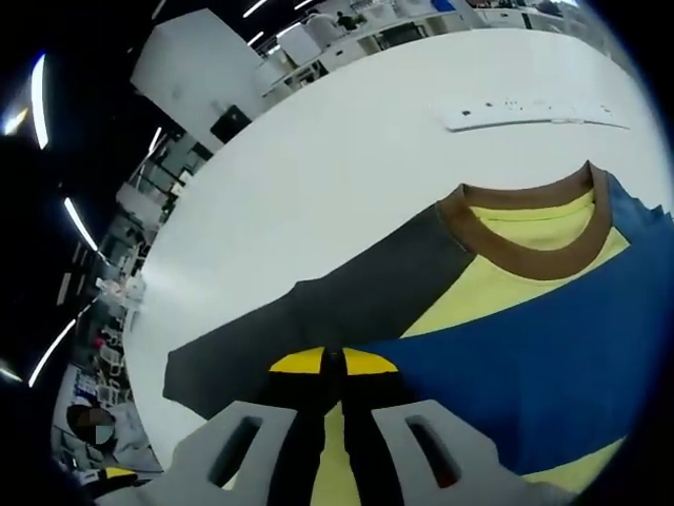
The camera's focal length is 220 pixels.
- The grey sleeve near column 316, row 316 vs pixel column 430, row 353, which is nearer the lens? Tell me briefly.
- Pixel column 430, row 353 is closer.
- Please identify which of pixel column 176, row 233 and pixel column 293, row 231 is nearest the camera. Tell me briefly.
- Pixel column 293, row 231 is closest.
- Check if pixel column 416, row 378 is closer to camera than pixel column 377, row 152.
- Yep
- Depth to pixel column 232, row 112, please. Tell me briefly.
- Maybe 1.887 m.
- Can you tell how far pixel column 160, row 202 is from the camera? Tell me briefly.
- The camera is 4.542 m from pixel column 160, row 202.
